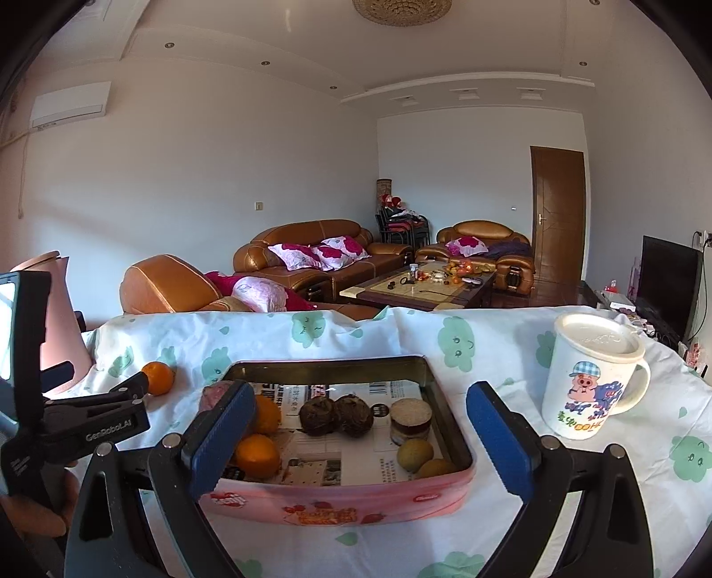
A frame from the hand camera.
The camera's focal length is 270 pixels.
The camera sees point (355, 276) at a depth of 8.7ft.
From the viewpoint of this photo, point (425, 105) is 11.4ft away.
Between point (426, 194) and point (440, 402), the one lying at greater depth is point (426, 194).
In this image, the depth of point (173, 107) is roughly 5.2ft.
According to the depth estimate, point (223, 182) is 7.5ft from the camera.
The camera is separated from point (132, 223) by 5.3ft.
